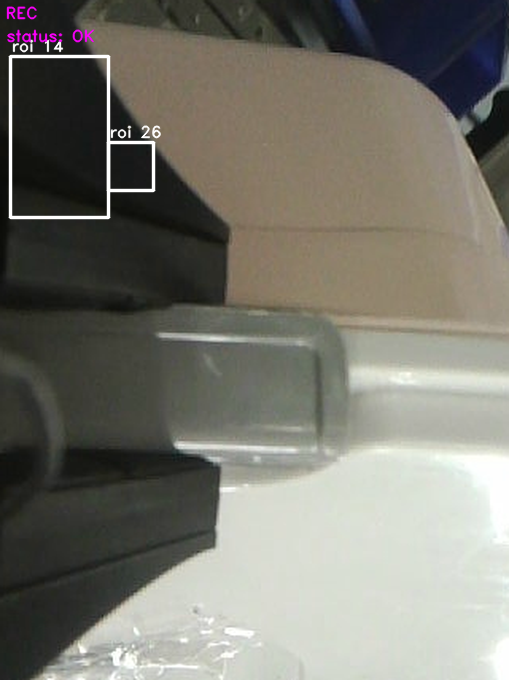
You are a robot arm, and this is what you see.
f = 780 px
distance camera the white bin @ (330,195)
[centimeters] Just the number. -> 15.8
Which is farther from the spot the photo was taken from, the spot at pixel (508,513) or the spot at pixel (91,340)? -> spot at pixel (508,513)
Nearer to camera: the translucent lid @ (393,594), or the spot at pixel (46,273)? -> spot at pixel (46,273)
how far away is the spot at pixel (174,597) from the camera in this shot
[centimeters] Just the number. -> 18.0
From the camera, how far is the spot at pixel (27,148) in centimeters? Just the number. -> 6.9
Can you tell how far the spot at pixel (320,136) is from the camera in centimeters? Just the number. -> 17.2
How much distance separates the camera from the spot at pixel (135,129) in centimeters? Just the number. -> 8.7
